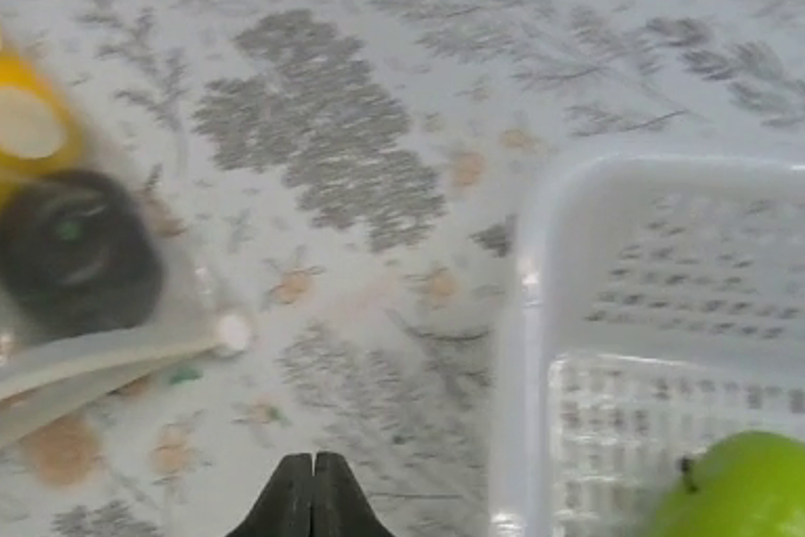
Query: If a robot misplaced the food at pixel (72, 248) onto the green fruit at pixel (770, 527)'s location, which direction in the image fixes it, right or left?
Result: left
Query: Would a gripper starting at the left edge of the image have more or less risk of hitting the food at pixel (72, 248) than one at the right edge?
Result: more
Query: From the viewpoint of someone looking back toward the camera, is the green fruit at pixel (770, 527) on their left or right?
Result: left
